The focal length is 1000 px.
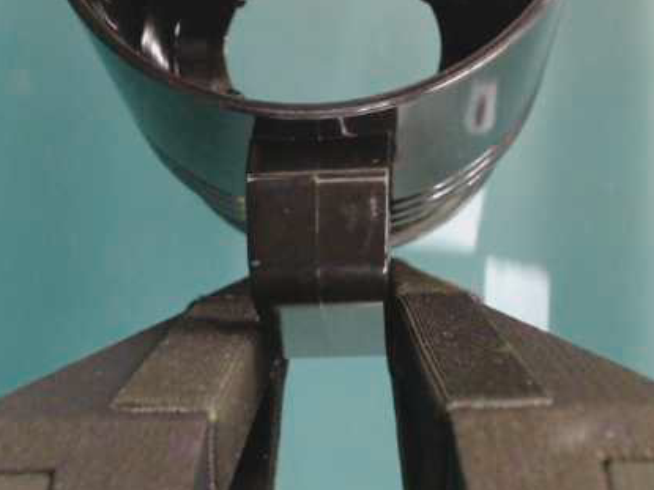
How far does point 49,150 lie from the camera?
0.29 m

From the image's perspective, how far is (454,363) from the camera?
0.322 ft

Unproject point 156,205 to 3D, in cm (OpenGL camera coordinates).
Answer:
(-4.9, 1.1, -28.8)

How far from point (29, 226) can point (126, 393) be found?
0.688 feet

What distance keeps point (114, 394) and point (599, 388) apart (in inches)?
1.73

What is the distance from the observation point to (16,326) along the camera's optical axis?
0.28 m

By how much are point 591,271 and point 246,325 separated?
7.08 inches

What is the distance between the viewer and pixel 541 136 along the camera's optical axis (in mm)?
287

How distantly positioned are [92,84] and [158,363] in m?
0.21

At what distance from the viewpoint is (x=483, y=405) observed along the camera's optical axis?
0.09m

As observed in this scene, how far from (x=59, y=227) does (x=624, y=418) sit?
0.759 feet

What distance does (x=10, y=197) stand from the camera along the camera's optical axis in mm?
292

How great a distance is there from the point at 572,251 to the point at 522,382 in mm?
193

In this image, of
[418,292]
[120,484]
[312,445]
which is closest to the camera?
[120,484]

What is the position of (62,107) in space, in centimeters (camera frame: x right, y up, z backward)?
(-7.8, 4.1, -29.8)

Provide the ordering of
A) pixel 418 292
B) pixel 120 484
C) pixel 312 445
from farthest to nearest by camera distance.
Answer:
pixel 312 445 > pixel 418 292 > pixel 120 484

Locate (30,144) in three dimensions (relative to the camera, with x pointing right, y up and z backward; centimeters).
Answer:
(-8.7, 3.0, -29.6)

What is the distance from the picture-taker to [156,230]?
0.938 feet

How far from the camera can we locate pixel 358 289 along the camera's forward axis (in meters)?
0.12

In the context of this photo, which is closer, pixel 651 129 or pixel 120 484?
pixel 120 484

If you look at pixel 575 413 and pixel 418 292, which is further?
pixel 418 292

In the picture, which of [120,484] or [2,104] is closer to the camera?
[120,484]

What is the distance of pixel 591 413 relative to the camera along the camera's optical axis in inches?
3.28
